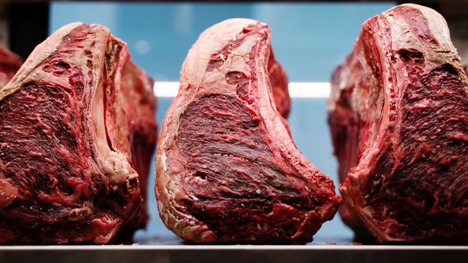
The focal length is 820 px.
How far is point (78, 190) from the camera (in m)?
0.997
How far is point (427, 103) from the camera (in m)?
1.003
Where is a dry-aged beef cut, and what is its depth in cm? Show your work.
Location: (236, 148)
Edge pixels: (215, 25), (253, 242)
Size in the image = sqrt((253 - 215)^2 + (242 - 25)^2) = 220 px
Actual size: about 27.0 cm
Distance = focal length * actual size / size in the image = 820 * 27.0 / 220 = 100.6 cm
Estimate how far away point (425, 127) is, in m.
0.993
